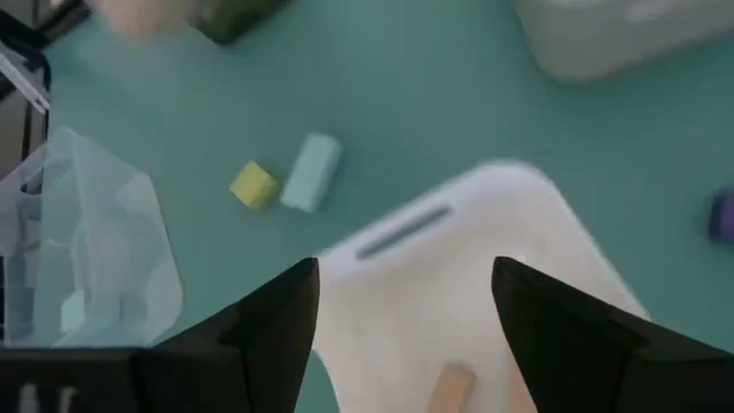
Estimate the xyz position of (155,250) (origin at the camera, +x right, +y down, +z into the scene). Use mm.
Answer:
(-181, 36, 313)

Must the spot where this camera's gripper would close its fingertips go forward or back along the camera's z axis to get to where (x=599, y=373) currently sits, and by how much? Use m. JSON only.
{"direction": "back", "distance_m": 0.047}

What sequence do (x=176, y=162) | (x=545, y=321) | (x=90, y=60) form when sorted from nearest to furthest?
1. (x=545, y=321)
2. (x=176, y=162)
3. (x=90, y=60)

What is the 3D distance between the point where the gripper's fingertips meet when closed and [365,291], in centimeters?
13.1

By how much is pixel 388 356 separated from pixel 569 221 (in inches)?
5.45

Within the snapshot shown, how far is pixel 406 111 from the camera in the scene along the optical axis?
28.7 centimetres

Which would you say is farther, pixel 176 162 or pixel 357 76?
pixel 176 162

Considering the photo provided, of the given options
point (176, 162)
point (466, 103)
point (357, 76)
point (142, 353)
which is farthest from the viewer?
point (176, 162)

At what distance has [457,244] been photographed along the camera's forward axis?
227 millimetres

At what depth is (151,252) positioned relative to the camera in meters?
0.308

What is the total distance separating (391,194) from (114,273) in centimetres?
20.4

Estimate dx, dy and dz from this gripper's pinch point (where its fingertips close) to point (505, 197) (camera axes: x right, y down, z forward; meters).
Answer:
(0.058, -0.024, 0.077)

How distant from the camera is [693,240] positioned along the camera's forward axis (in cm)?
19.1

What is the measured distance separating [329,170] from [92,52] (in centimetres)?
47.2

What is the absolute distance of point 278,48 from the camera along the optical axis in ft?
1.212

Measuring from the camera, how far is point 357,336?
227 mm

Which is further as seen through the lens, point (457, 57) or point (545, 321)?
point (457, 57)

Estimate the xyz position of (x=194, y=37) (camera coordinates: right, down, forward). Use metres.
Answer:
(-0.205, -0.202, 0.433)

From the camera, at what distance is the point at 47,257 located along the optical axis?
0.388 meters

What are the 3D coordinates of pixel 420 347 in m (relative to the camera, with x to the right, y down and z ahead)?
(0.031, 0.084, 0.225)

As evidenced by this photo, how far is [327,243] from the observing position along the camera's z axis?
277 millimetres

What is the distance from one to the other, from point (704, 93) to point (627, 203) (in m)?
0.078

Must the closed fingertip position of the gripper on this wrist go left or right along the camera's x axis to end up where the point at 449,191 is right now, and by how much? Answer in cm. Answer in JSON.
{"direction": "right", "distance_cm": 2.6}

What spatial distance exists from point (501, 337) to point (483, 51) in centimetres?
20.3

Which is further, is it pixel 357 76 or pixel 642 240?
pixel 357 76

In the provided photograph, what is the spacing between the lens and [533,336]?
0.271 feet

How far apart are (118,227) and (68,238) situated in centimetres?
16.8
